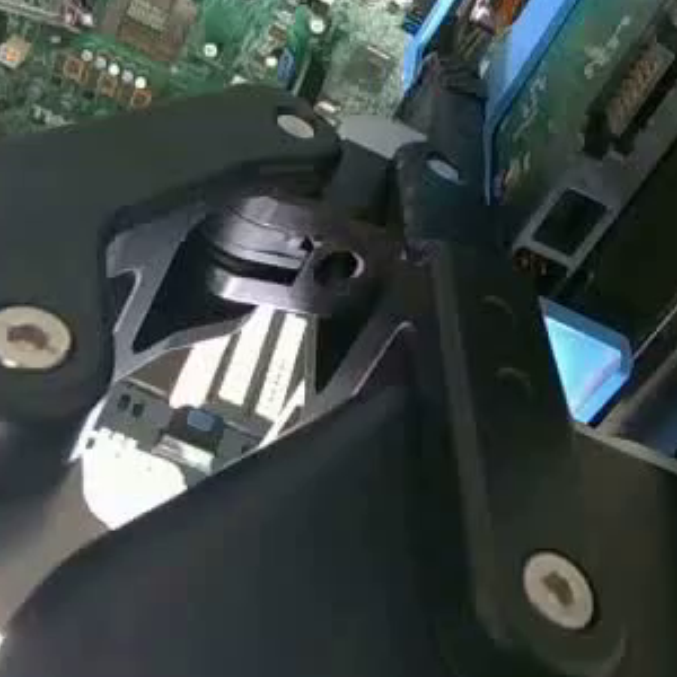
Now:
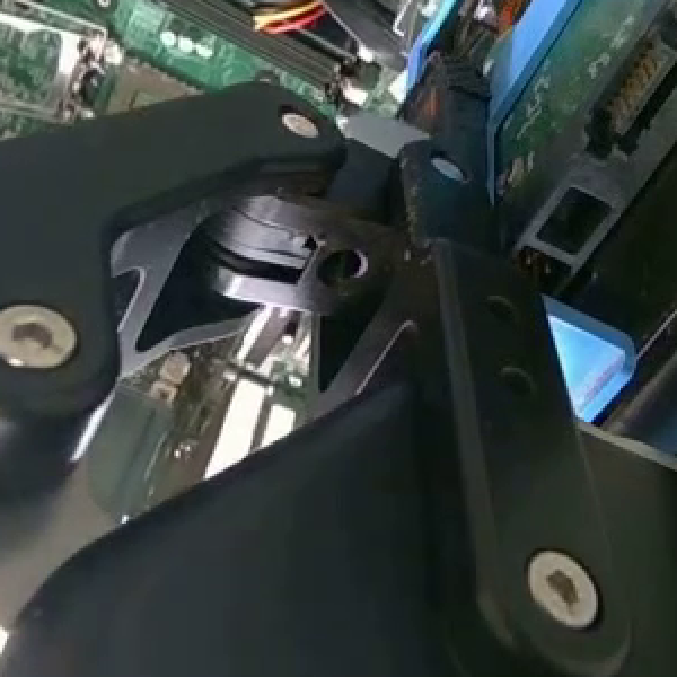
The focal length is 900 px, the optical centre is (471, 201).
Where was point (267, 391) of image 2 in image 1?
hidden
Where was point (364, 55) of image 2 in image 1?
out of view
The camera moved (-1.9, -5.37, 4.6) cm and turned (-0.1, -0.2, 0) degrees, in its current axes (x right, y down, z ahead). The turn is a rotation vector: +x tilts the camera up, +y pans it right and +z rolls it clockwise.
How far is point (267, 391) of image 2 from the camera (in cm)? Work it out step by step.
Match in image 1: hidden, so can't triangulate
Depth by eye ≈ 48.4 cm
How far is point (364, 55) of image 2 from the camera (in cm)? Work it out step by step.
Match in image 1: out of view, so can't triangulate
Depth by eye ≈ 36.1 cm
